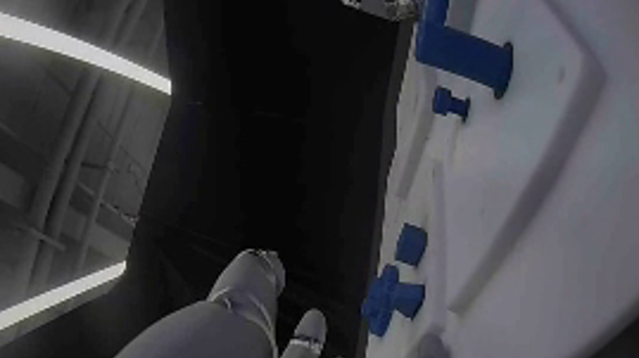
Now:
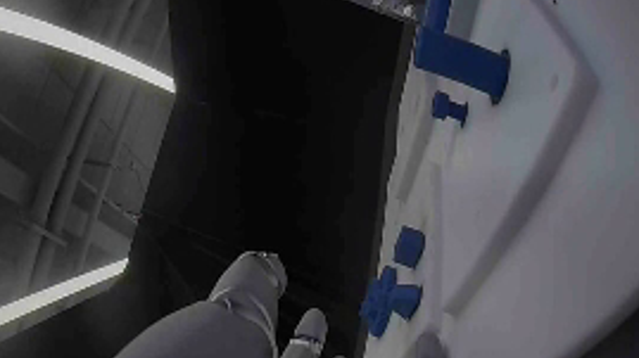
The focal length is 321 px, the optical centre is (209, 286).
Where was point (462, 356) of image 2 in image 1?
[465, 356]
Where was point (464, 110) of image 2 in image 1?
[466, 105]
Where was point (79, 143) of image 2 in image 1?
[76, 146]
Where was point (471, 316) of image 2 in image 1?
[477, 314]
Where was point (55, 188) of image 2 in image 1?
[53, 192]
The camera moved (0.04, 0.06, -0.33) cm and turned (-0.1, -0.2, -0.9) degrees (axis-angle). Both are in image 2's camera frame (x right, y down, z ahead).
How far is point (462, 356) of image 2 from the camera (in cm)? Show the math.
Same point in image 1: (465, 356)
Lens distortion: too large to triangulate
Estimated depth ~ 9.6 cm
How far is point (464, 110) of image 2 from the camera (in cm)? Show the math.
Same point in image 1: (466, 105)
Lens distortion: too large to triangulate
Estimated depth ~ 11.4 cm
